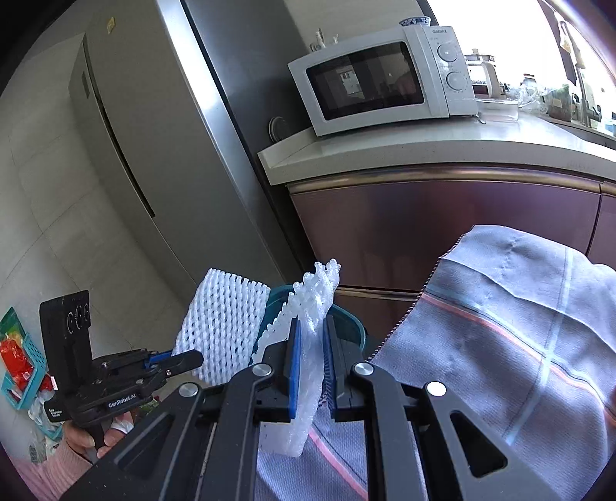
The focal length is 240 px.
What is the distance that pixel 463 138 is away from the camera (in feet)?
0.967

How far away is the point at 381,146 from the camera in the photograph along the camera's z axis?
37.3cm

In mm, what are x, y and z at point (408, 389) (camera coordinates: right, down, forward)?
(34, 42, 68)

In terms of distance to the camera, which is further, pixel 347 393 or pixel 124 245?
pixel 124 245

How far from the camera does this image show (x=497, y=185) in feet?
0.992

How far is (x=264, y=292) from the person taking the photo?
0.851 ft

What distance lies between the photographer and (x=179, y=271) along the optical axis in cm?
89.0

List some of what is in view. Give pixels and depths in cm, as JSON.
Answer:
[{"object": "grey tablecloth", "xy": [501, 328], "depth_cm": 13.3}]

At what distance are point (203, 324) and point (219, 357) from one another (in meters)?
0.037

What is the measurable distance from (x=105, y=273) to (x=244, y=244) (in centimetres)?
83.3

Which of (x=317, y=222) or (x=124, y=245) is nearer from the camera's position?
(x=317, y=222)

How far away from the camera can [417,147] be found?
0.342 m

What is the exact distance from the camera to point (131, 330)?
36.39 inches

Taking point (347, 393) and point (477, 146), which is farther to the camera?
point (477, 146)

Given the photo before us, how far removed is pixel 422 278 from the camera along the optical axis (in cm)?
52.8

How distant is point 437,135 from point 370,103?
238 millimetres

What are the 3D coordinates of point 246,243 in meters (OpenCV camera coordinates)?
(-0.160, -0.058, 0.582)

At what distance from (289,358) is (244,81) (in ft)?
2.073
